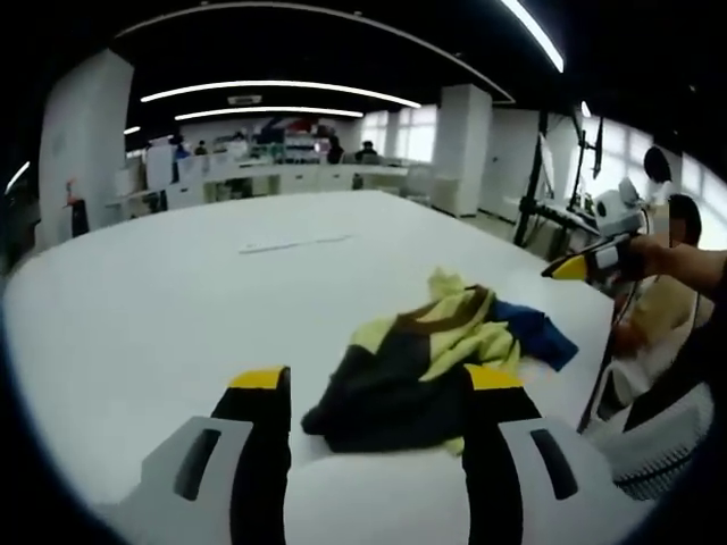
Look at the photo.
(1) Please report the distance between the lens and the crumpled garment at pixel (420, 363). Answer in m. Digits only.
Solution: 0.225
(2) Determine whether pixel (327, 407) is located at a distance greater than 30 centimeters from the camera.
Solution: No
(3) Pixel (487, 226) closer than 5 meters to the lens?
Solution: Yes
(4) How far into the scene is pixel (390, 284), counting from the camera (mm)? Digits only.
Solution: 392
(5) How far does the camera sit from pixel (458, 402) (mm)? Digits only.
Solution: 189
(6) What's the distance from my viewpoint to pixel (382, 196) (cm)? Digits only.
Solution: 108.5
